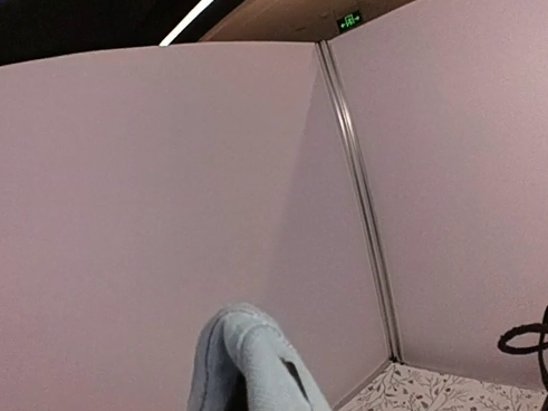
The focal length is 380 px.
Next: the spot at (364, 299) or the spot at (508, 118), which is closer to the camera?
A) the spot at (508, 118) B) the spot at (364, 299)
A
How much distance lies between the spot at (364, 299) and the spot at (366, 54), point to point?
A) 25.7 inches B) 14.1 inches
A
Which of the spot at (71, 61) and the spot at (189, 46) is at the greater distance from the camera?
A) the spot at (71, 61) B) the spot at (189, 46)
B
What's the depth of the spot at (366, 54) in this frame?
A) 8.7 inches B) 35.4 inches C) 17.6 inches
B
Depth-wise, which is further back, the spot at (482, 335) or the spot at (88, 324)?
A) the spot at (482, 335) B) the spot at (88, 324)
A
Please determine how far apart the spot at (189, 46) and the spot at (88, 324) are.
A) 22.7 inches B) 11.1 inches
A
